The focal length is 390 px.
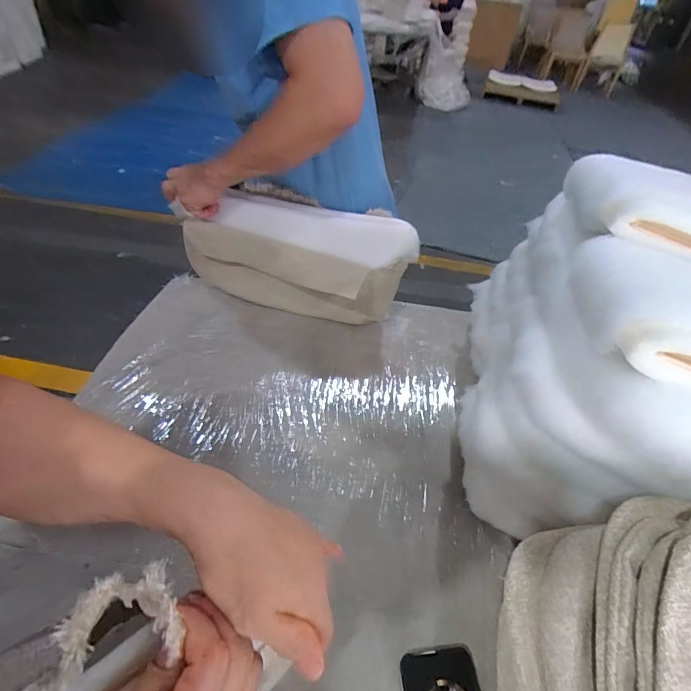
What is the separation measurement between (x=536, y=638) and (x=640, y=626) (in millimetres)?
74

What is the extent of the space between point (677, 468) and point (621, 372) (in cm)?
8.3

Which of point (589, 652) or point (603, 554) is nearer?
point (589, 652)

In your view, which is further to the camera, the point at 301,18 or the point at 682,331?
the point at 301,18

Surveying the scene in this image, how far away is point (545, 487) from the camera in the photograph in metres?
0.455

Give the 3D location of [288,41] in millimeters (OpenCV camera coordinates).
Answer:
(-68, -359, 463)

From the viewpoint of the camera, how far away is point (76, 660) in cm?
23.8

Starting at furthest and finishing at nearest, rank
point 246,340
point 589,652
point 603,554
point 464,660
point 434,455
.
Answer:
point 246,340 > point 434,455 > point 464,660 > point 603,554 > point 589,652

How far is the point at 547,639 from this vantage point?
29.9 centimetres

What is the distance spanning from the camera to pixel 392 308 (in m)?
0.866

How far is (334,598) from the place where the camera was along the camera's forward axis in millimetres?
473

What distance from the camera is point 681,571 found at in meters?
0.294

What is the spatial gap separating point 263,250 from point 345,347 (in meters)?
0.240

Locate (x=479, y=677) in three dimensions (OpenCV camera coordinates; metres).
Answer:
(0.150, 0.373, 0.439)

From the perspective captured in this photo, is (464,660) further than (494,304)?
No

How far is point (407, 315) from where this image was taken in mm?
868

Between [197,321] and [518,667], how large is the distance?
0.718 meters

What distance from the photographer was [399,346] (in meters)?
0.798

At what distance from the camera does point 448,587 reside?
1.657 ft

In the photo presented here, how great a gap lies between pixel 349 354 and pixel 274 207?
30.2 centimetres

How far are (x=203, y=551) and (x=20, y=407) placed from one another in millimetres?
192

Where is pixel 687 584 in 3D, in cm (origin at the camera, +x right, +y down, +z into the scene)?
(25.3, 17.6, 28.9)

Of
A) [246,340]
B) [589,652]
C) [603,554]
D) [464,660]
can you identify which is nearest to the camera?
[589,652]
